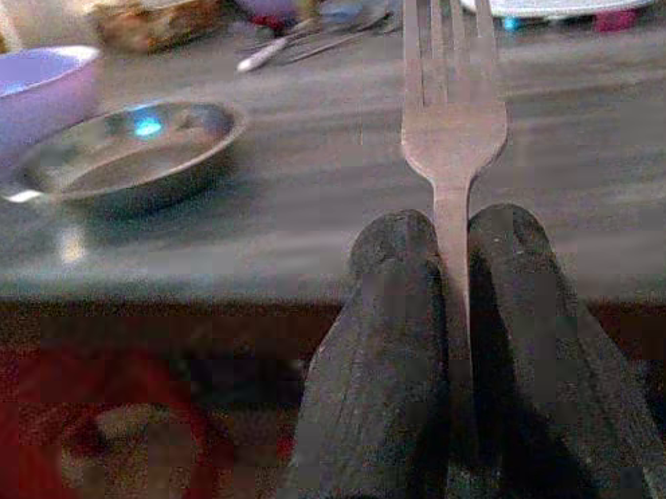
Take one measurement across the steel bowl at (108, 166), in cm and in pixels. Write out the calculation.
Actual span ≈ 13.4 cm
Edge pixels: (0, 192), (237, 137)
Apparent span = sqrt((237 - 0)^2 + (192 - 137)^2) = 243 px
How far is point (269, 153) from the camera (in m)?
0.365
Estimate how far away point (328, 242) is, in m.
0.272
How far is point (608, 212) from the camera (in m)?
0.269
